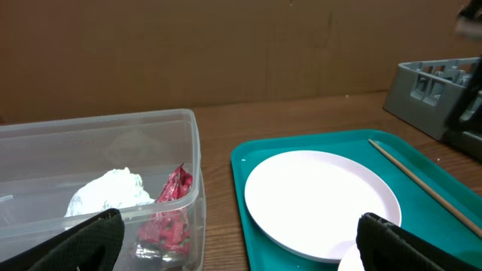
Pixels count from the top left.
Along the direction of approach, how far does the large white round plate at column 312, row 190 lie ahead of the tips? I need it in millimeters.
=> 199
Robot, how far forward along the approach axis is the teal plastic tray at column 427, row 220 from your fingertips? I need it in millimeters.
=> 148
Does aligning the hand with the large white round plate at column 312, row 190 involve moving right?
=> yes
Am I to the right of the teal plastic tray, meaning I should slide left?
=> no
